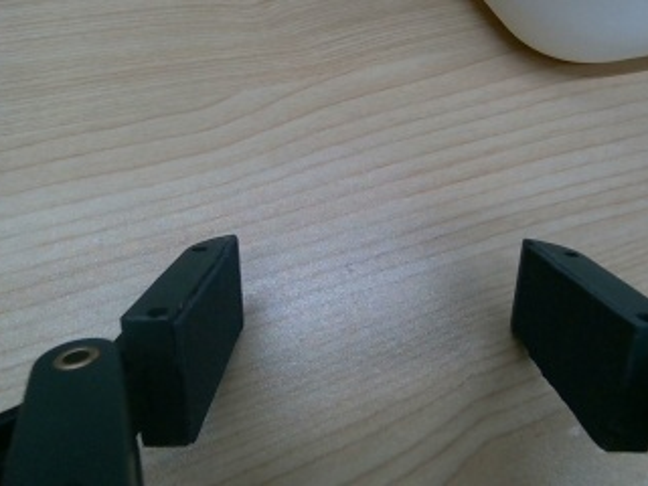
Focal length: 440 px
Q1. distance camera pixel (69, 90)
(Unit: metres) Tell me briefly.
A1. Measured from the camera, pixel (69, 90) is 0.155 metres away.

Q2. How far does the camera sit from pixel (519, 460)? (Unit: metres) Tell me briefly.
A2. Pixel (519, 460) appears at a camera distance of 0.100 metres.

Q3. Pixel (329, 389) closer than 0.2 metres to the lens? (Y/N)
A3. Y

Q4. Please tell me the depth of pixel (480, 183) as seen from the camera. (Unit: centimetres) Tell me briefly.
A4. From the viewpoint of this photo, pixel (480, 183) is 13.4 centimetres away.

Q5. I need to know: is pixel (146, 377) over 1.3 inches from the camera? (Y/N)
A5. Y

